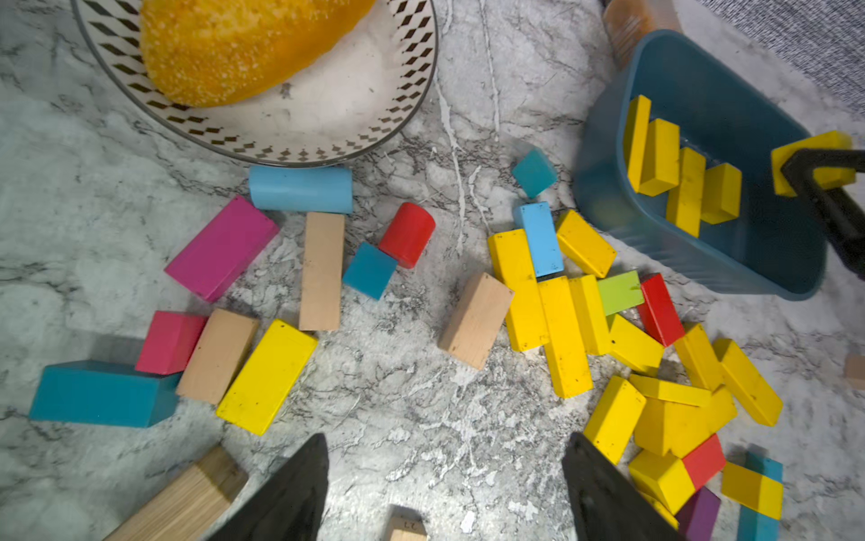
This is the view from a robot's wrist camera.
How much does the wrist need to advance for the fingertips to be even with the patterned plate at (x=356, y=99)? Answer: 19.4 cm
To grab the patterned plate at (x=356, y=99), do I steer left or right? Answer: left
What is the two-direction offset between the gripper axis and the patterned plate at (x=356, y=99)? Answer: left 6.3 cm and up 9.6 cm
